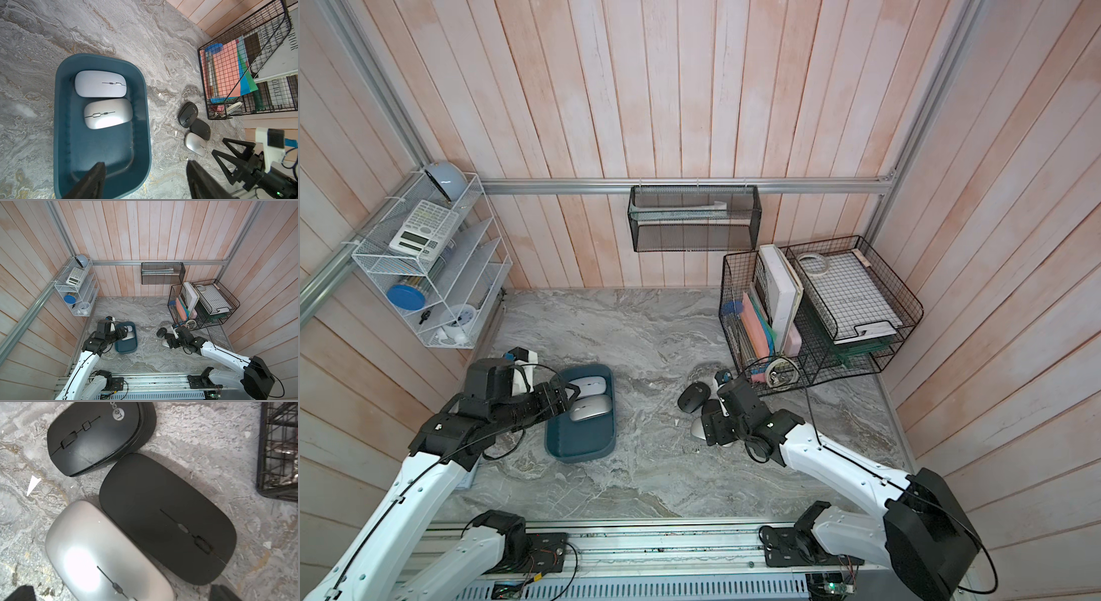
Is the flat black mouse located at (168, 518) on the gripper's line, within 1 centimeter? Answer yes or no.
no
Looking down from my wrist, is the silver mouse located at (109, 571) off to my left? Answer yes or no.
yes
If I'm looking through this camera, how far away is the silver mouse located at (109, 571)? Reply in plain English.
I'd say 14.6 centimeters.
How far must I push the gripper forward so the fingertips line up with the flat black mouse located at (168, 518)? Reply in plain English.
Roughly 6.2 centimeters ahead of the tips.
